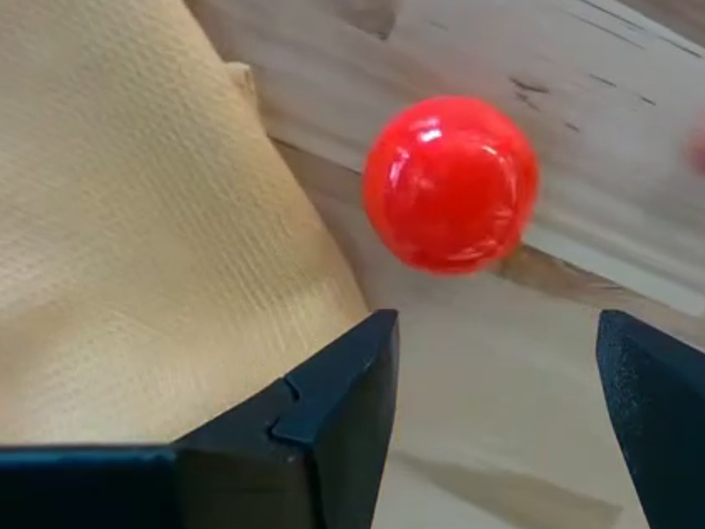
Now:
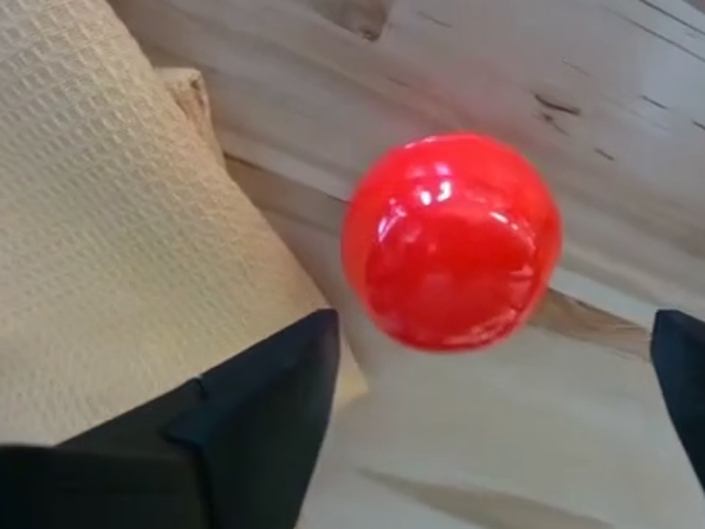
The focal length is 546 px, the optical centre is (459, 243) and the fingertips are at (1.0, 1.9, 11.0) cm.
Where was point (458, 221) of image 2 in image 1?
[456, 154]
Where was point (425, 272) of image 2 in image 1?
[430, 200]
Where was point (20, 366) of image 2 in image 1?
[86, 319]
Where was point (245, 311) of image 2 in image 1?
[278, 257]
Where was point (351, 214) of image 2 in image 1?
[368, 167]
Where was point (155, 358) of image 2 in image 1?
[201, 309]
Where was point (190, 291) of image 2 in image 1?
[235, 246]
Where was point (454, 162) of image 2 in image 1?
[449, 113]
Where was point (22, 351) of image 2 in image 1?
[89, 304]
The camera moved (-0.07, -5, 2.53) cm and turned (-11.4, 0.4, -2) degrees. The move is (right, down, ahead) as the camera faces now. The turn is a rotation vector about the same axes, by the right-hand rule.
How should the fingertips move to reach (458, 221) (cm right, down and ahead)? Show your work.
Same point in image 1: (456, 154)
Lens distortion: small
Corrected for the turn = (456, 154) rotated by (11.4, -0.4, 2) degrees = (457, 37)
Parallax in y = 37 − 221 = -184 px
Pixels from centre = 37 − 243 = -206 px
Depth = (focal length × move down − pixels from centre × move ahead) / parallax = (546 × (-5) − (-206) × 2.53) / (-184) = (-2730 − (-521.18)) / (-184) = -2208.82 / (-184) = 12.0 cm
Right of the camera = (x − centre x) × depth / focal length = (458 − 459) × 12.0 / 546 = 0.0 cm
Down from the camera = (y − centre y) × depth / focal length = (221 − 243) × 12.0 / 546 = -0.5 cm
From the fingertips = (right, down, depth) − fingertips = (0.0, -0.5, 12.0) − (1.0, 1.9, 11.0) = (-1.0, -2.4, 1.0) cm
Between the fingers? no
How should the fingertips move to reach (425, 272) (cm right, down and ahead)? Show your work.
Same point in image 1: (430, 200)
Lens distortion: small
Corrected for the turn = (430, 200) rotated by (11.4, -0.4, 2) degrees = (429, 86)
Parallax in y = 86 − 272 = -186 px
Pixels from centre = 86 − 243 = -157 px
Depth = (focal length × move down − pixels from centre × move ahead) / parallax = (546 × (-5) − (-157) × 2.53) / (-186) = (-2730 − (-397.21)) / (-186) = -2332.79 / (-186) = 12.5 cm
Right of the camera = (x − centre x) × depth / focal length = (425 − 459) × 12.5 / 546 = -0.8 cm
Down from the camera = (y − centre y) × depth / focal length = (272 − 243) × 12.5 / 546 = 0.7 cm
From the fingertips = (right, down, depth) − fingertips = (-0.8, 0.7, 12.5) − (1.0, 1.9, 11.0) = (-1.8, -1.2, 1.5) cm
Between the fingers? no
